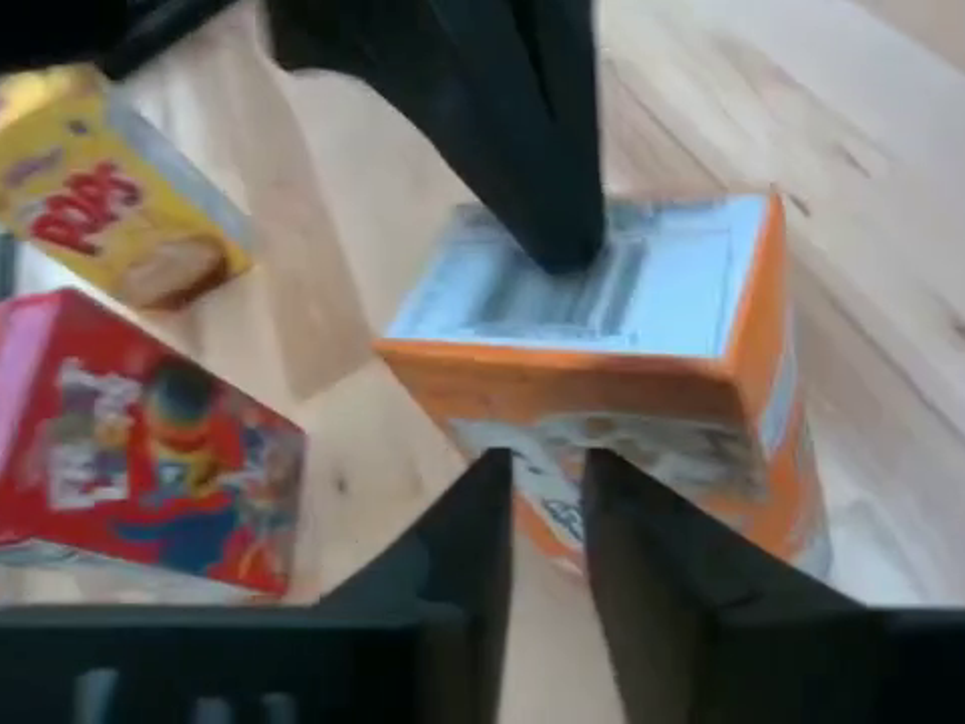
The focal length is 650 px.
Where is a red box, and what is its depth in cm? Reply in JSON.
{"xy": [93, 455], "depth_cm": 19.2}
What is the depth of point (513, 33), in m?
0.106
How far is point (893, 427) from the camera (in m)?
0.204
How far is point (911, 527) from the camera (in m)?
0.189
